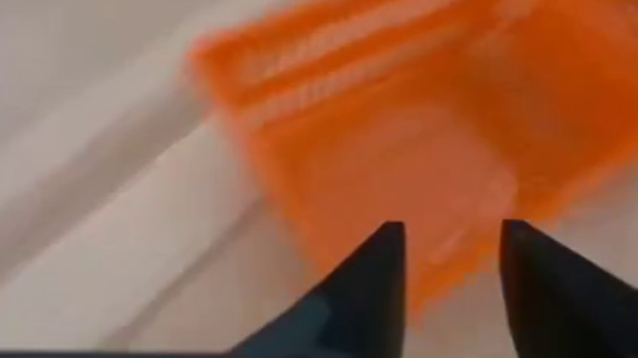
depth from camera for the point at 444,104
Measure in centimeters. A rough figure will do. Tell me briefly.
Approximately 25 centimeters.
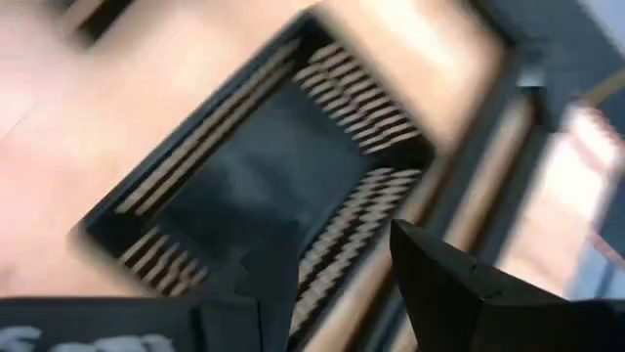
depth from camera for the point at 357,209
Measure in centimeters. A rough figure will do. Tell me briefly.
Approximately 22 centimeters.
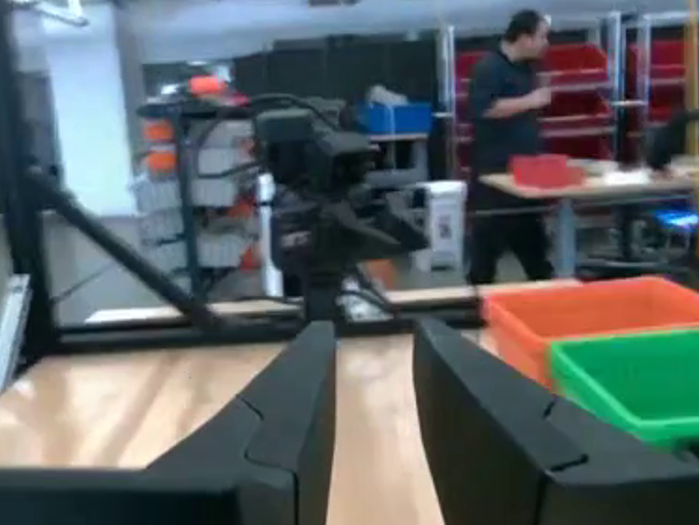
depth from camera for the point at 505,396
Measure in centimeters. A rough figure will do. Tell me briefly.
Approximately 8 centimeters.
